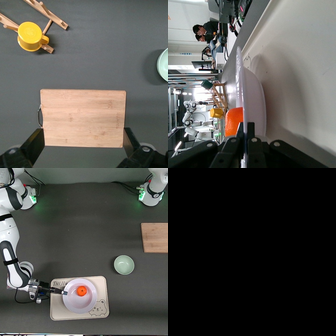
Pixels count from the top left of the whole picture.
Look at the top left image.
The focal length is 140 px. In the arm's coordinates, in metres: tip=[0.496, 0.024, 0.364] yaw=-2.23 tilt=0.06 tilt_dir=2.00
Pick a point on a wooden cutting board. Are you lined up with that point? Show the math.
Wooden cutting board: at (83, 117)
Spot straight below the gripper: (92, 88)
Error right in the picture ≈ -0.038 m
Error up in the picture ≈ -0.113 m
Picture right, in the arm's axes = (cos(yaw), sin(yaw)) = (cos(-2.23), sin(-2.23)) = (-0.612, -0.790)
Picture up, in the arm's axes = (-sin(yaw), cos(yaw)) = (0.790, -0.612)
Move = error right × picture right + error up × picture up = -0.038 × (-0.612, -0.790) + (-0.113) × (0.790, -0.612) = (-0.066, 0.099) m
Target = tip + move = (0.496, 0.024) + (-0.066, 0.099) = (0.430, 0.123) m
Distance to move = √((-0.066)² + 0.099²) = 0.119 m
Lined up (within 0.02 m)? 0.119 ≥ 0.02, so no
